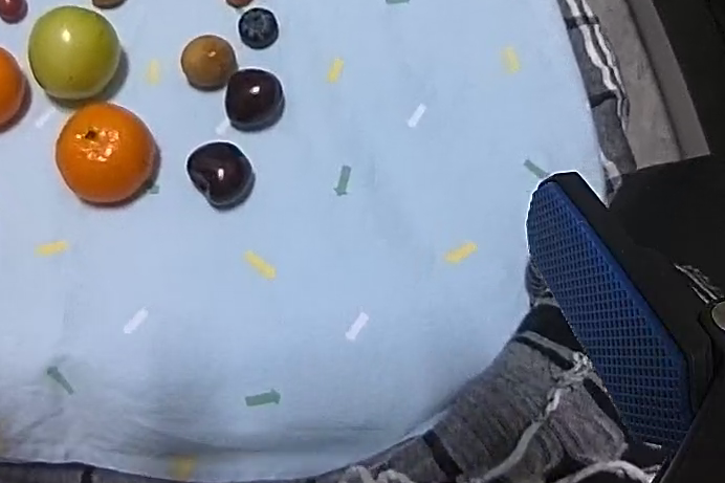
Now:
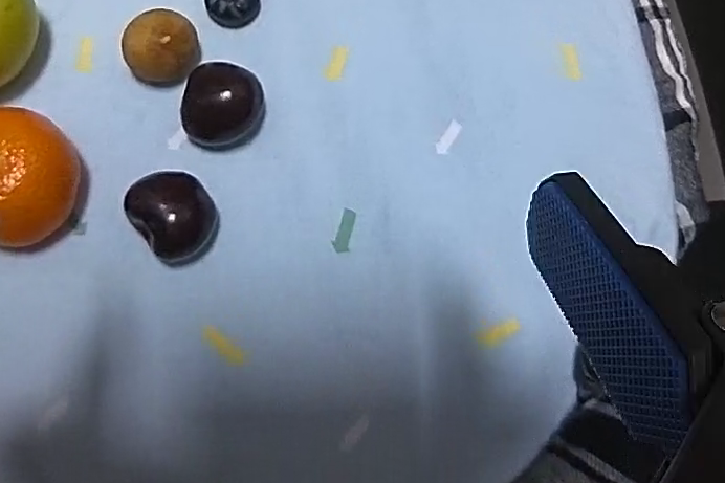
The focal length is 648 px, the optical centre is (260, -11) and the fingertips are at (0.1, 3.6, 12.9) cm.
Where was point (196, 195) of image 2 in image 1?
[237, 158]
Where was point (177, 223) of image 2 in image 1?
[225, 176]
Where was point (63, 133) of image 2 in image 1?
[142, 121]
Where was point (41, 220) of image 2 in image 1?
[129, 177]
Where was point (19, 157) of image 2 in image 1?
[114, 133]
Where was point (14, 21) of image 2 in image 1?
[104, 45]
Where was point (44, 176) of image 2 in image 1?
[131, 146]
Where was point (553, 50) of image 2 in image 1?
[497, 52]
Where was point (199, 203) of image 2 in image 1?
[240, 164]
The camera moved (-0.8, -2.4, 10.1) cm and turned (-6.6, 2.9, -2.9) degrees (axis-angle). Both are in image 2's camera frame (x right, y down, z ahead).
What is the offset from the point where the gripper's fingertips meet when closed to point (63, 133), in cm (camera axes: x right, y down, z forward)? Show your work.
In image 1: (142, 121)
Lens distortion: small
With the camera's turn undone = (142, 121) rotated by (6.6, -2.9, 2.9) degrees = (105, 39)
Parallax in y = 39 − 133 = -94 px
Pixels from centre = 39 − (-11) = 50 px
Depth = (focal length × move down − pixels from centre × move ahead) / parallax = (648 × (-2.4) − 50 × 10.1) / (-94) = (-1555.2 − 505) / (-94) = -2060.2 / (-94) = 21.9 cm
Right of the camera ≈ -7.0 cm
Down from the camera ≈ 5.1 cm
Offset = (right, down, depth) − fingertips = (-7.0, 5.1, 21.9) − (0.1, 3.6, 12.9) = (-7.1, 1.5, 9.0) cm
Between the fingers? no
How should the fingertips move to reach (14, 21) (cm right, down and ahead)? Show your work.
In image 1: (104, 45)
Lens distortion: small
With the camera's turn undone = (104, 45) rotated by (6.6, -2.9, 2.9) degrees = (69, -38)
Parallax in y = -38 − 21 = -59 px
Pixels from centre = -38 − (-11) = -27 px
Depth = (focal length × move down − pixels from centre × move ahead) / parallax = (648 × (-2.4) − (-27) × 10.1) / (-59) = (-1555.2 − (-272.7)) / (-59) = -1282.5 / (-59) = 21.7 cm
Right of the camera ≈ -8.7 cm
Down from the camera ≈ 1.1 cm
Offset = (right, down, depth) − fingertips = (-8.7, 1.1, 21.7) − (0.1, 3.6, 12.9) = (-8.8, -2.5, 8.8) cm
Between the fingers? no
